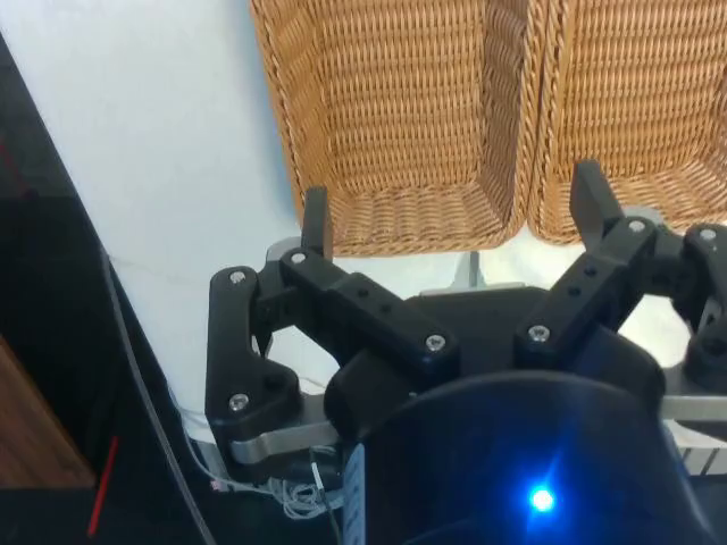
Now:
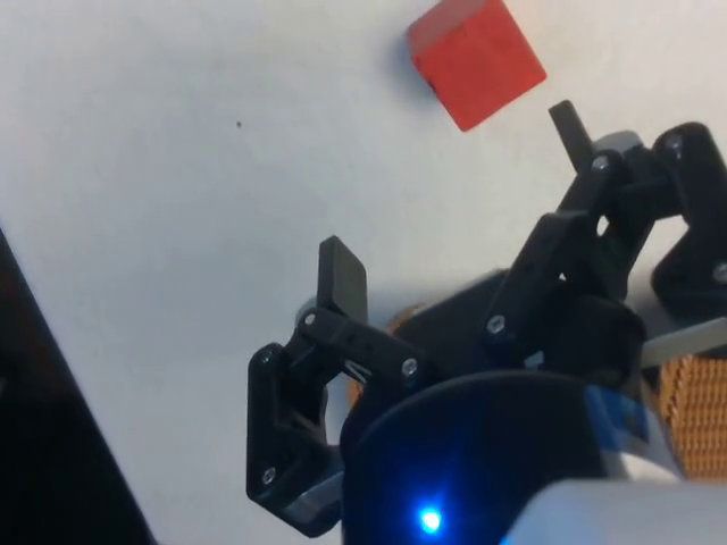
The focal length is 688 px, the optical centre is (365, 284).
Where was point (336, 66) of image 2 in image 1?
out of view
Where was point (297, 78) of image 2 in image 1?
out of view
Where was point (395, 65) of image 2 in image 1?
out of view
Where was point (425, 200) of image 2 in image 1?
out of view
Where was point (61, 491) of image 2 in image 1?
[29, 278]
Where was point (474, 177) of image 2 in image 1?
out of view
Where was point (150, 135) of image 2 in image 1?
out of view
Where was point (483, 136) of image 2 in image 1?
out of view
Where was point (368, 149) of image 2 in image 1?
out of view
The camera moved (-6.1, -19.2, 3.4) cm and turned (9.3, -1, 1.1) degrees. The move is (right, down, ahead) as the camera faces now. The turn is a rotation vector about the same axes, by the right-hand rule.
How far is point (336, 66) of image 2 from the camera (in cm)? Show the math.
Match in image 1: out of view, so can't triangulate
Depth ≈ 38.2 cm
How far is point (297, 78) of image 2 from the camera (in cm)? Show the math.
Match in image 1: out of view, so can't triangulate
Depth ≈ 38.7 cm
